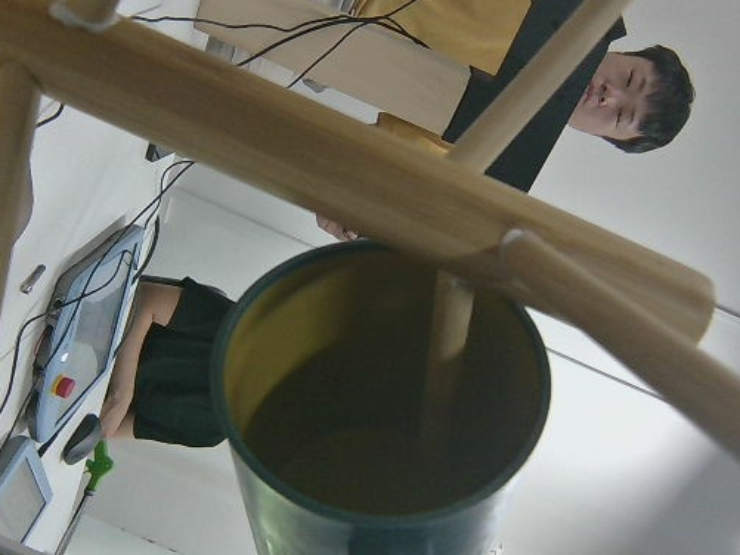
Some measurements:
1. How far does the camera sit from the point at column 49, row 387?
It's 36.6 in away.
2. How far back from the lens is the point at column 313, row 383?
Approximately 8.3 in.
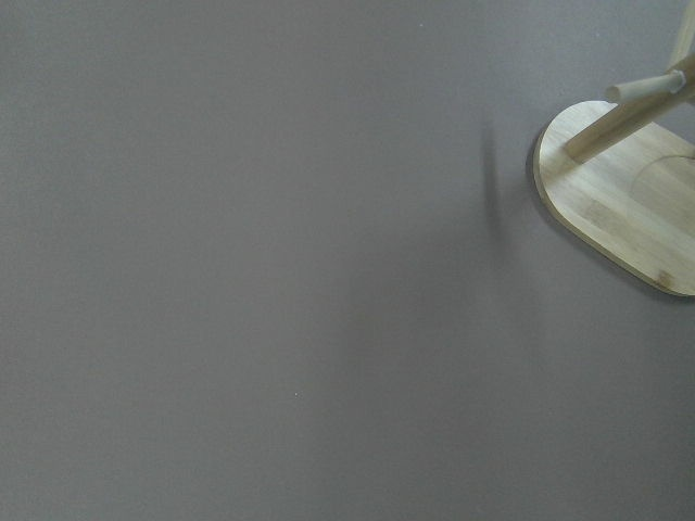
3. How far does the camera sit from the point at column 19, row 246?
It's 14.7 in away.
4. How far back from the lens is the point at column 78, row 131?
Approximately 15.5 in.
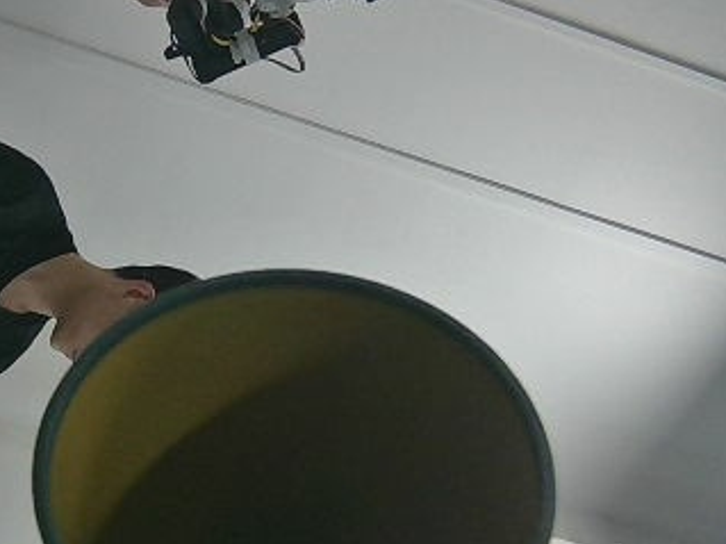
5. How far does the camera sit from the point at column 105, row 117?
It's 100.4 in away.
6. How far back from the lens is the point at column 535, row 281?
Approximately 112.5 in.
